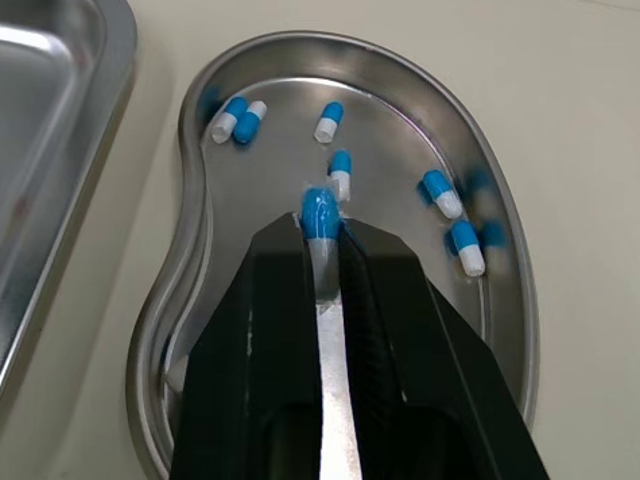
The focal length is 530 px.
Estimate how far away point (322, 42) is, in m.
0.222
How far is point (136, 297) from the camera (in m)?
0.169
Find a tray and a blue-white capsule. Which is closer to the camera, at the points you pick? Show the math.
Tray: pixel (2, 46), depth ≈ 22.4 cm
Blue-white capsule: pixel (435, 184), depth ≈ 20.3 cm
Comparison: 20.3 < 22.4
Answer: blue-white capsule
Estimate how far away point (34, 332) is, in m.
0.157
